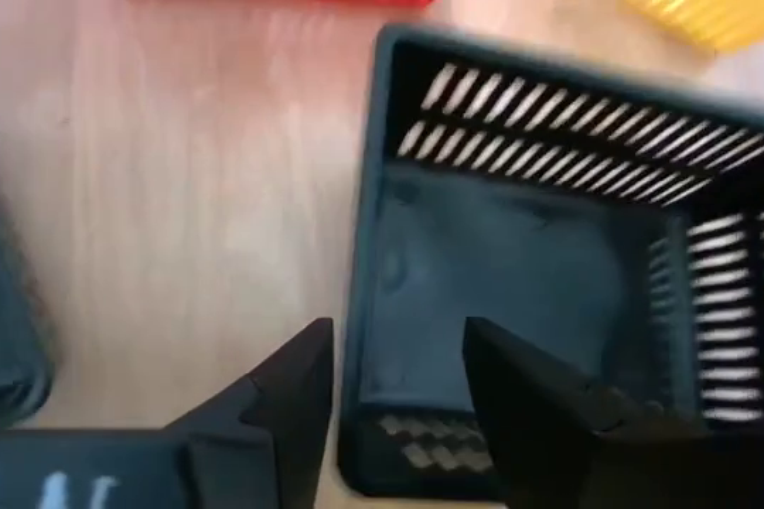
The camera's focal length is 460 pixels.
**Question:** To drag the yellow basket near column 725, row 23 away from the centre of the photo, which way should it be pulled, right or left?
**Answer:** right

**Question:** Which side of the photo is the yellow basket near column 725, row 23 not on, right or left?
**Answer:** left

